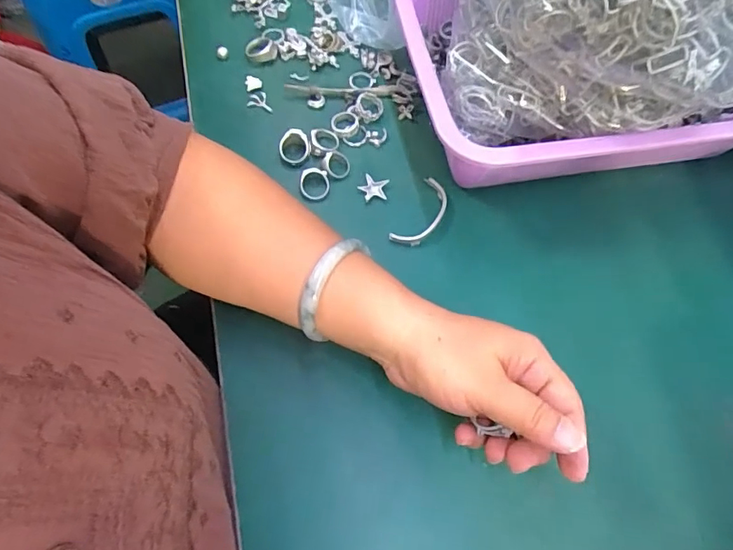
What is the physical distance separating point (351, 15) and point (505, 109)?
7.75 inches

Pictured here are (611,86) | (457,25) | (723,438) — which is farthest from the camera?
(457,25)

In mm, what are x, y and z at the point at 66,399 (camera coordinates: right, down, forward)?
(-121, 50, 196)

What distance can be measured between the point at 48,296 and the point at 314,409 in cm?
17.9

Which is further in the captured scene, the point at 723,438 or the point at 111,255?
the point at 723,438

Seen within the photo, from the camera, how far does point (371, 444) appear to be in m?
0.325

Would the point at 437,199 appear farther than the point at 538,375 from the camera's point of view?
Yes

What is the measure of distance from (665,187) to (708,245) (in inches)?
2.31

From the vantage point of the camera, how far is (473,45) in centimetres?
35.2

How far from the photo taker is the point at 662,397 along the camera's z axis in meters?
0.342

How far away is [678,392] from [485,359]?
19.0 cm

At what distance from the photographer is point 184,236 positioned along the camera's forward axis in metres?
0.292

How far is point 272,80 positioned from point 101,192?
0.731 feet

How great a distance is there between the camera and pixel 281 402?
1.084 ft

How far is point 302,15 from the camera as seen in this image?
1.532ft

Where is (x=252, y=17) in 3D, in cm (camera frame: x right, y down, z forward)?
(-10.7, -24.1, 45.8)

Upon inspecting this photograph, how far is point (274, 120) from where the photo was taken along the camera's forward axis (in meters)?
0.414

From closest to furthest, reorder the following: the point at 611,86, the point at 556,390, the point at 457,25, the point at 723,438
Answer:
the point at 556,390 → the point at 611,86 → the point at 723,438 → the point at 457,25

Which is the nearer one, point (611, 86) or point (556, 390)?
point (556, 390)

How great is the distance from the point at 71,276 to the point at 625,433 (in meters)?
0.346

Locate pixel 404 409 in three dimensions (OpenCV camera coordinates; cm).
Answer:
(2.6, 9.1, 33.0)

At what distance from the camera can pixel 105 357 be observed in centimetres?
21.6

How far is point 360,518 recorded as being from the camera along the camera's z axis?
310 millimetres
